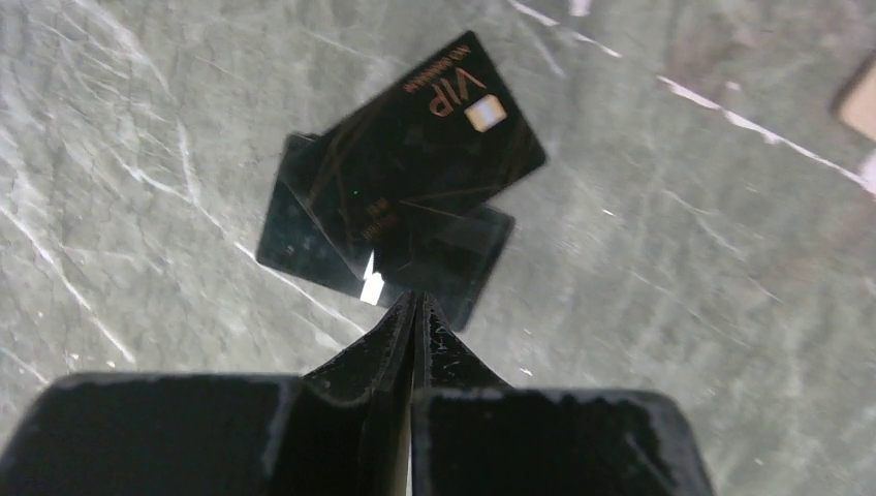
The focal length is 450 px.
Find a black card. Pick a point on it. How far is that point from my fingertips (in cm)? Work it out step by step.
Where the fingertips would meet: at (418, 303), depth ≈ 14.9 cm
Black card: at (436, 145), depth ≈ 16.2 cm
Ahead = object depth - fingertip depth = 16.2 - 14.9 = 1.3 cm
Right of the fingertips ≈ 0.6 cm
Down from the fingertips ≈ -5.6 cm
Total distance = sqrt(ahead^2 + right^2 + down^2) = sqrt(1.3^2 + 0.6^2 + (-5.6)^2) = 5.8 cm
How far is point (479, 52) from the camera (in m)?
0.151
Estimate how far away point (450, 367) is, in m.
0.085
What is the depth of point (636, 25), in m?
0.148
